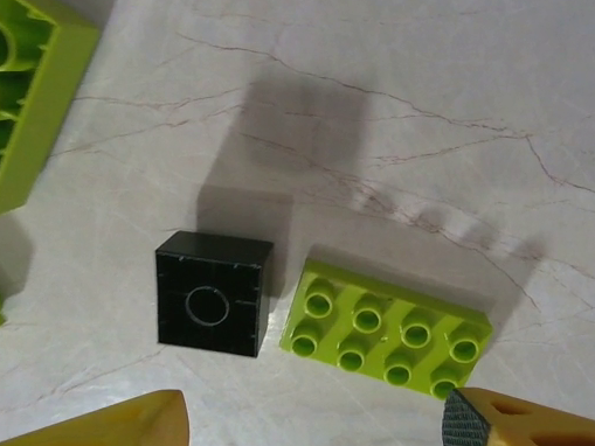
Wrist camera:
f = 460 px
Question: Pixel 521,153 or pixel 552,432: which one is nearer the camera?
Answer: Pixel 552,432

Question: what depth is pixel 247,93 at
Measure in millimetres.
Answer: Approx. 139 mm

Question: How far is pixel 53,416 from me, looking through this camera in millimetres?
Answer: Approx. 189 mm

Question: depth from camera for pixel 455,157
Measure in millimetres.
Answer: Approx. 137 mm

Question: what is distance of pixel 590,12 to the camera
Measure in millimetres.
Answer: Approx. 121 mm

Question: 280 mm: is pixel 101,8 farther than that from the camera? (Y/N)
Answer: N

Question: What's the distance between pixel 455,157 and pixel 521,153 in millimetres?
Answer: Approx. 19 mm

